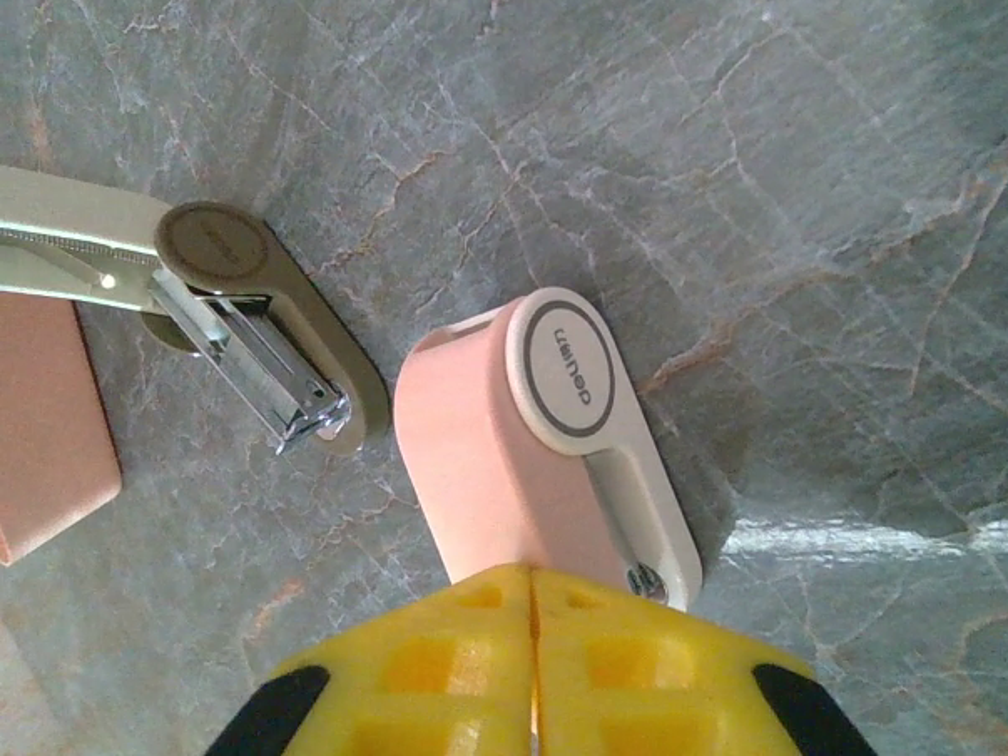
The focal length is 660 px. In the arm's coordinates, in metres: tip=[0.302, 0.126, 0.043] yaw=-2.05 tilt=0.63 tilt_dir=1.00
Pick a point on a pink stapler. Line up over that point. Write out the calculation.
Pink stapler: pixel (525, 439)
Where the gripper would land: (607, 530)
Error right in the image ≈ -0.004 m
Error up in the image ≈ 0.024 m
Image right, in the arm's axes = (cos(yaw), sin(yaw)) = (cos(-2.05), sin(-2.05)) = (-0.461, -0.887)
Image up, in the arm's axes = (-sin(yaw), cos(yaw)) = (0.887, -0.461)
Move = error right × image right + error up × image up = -0.004 × (-0.461, -0.887) + 0.024 × (0.887, -0.461) = (0.023, -0.008) m
New position = tip + move = (0.302, 0.126) + (0.023, -0.008) = (0.325, 0.118) m
Length of the move = √(0.023² + (-0.008)²) = 0.024 m
Lined up already (within 0.02 m)? 0.024 ≥ 0.02, so no
